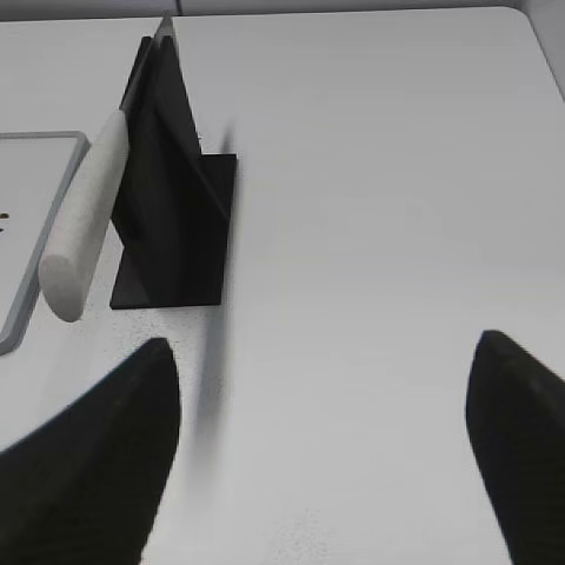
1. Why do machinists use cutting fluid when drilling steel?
It cools and lubricates the cut, so the drill bit lasts longer and the hole comes out cleaner.
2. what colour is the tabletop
White
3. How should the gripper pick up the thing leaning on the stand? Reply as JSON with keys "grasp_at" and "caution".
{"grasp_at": "the thick rounded handle, with the fingers closing across its width", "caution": "lift it clear of the stand before moving sideways so the stand doesn't tip"}
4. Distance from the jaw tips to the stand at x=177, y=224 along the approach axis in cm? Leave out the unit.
28.6
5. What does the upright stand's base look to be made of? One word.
Metal
